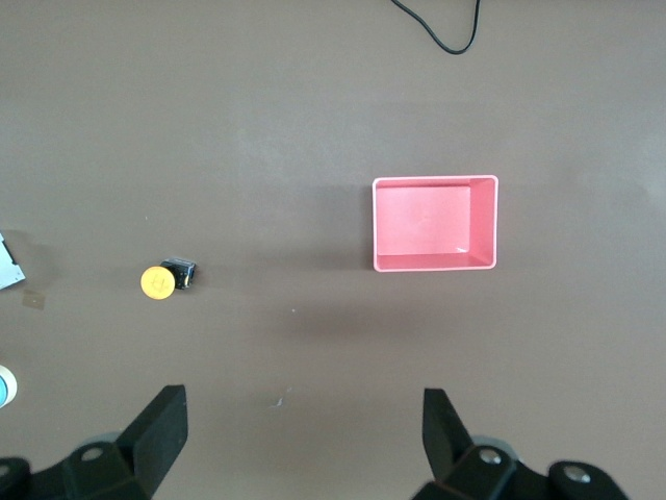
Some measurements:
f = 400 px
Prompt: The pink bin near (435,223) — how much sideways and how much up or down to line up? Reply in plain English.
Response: To aim the arm at the pink bin, jog it 14.7 cm to the right and 5.4 cm up.

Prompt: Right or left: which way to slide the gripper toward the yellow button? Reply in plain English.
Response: In the photo, the yellow button is found to the left of the gripper.

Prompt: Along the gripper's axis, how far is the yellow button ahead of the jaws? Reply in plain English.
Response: Counting only the direction the gripper points, the yellow button is ahead of the jaw tips by 29.9 cm.

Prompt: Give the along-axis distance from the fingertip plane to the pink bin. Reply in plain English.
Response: Only counting the approach direction, the pink bin is forward of the fingertip plane by 37.8 cm.

